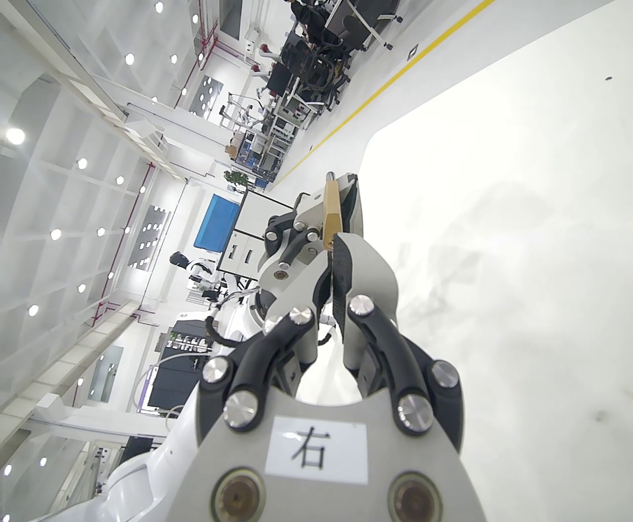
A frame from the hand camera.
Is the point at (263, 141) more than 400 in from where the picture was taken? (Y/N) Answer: N
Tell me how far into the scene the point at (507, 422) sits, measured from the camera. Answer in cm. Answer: around 17.9 cm
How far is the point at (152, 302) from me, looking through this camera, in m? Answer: around 5.710 m
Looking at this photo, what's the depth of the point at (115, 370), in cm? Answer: around 498.1 cm
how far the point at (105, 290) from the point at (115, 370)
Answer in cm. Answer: around 186.9 cm
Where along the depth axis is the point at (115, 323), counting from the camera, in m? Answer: around 5.136 m
